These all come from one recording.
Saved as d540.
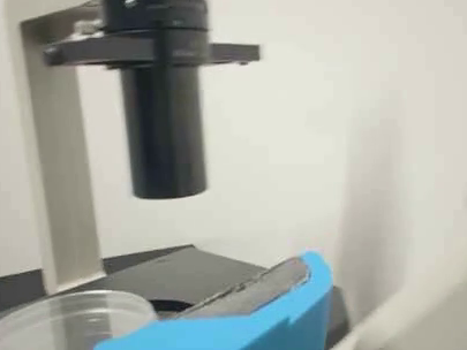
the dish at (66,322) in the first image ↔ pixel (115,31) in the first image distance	156 mm.
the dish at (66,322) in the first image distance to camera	274 mm.
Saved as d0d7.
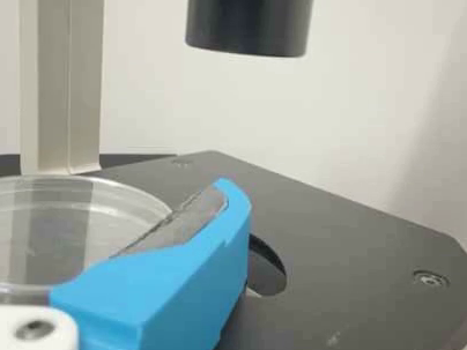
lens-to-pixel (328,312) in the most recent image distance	154 mm.
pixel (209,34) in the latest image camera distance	150 mm.
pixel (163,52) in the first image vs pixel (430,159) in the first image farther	Pixel (430,159) in the first image.
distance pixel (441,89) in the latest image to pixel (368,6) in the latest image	79 mm.
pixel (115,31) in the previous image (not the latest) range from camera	245 mm.
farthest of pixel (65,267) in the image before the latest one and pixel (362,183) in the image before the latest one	Pixel (362,183) in the image before the latest one.
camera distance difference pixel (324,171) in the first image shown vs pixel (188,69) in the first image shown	197 mm.
